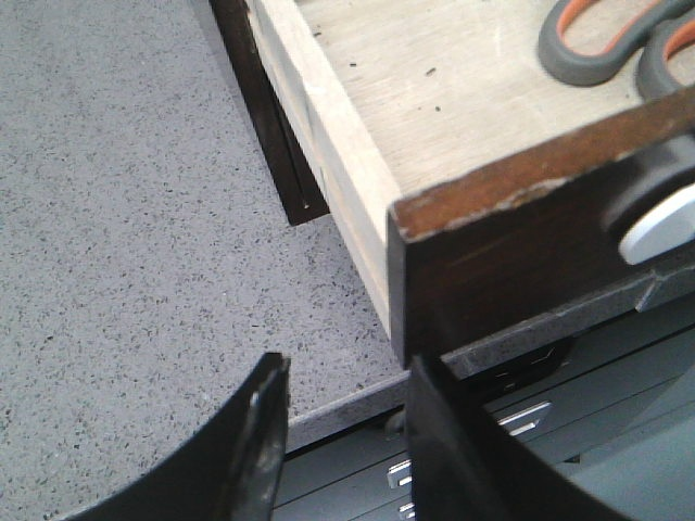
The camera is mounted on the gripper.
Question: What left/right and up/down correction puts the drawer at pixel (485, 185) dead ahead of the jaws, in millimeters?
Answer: 24 to the right; 48 up

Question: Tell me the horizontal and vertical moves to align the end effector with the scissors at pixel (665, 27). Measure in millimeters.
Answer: 118 to the right; 75 up

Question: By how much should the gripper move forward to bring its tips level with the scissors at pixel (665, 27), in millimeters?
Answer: 114

